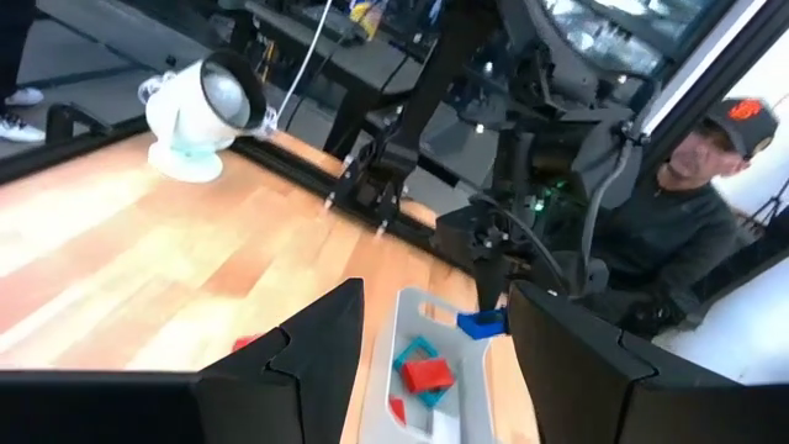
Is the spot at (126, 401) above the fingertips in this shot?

No.

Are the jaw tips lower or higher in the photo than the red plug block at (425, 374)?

Higher.

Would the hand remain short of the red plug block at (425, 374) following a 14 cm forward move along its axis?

Yes.

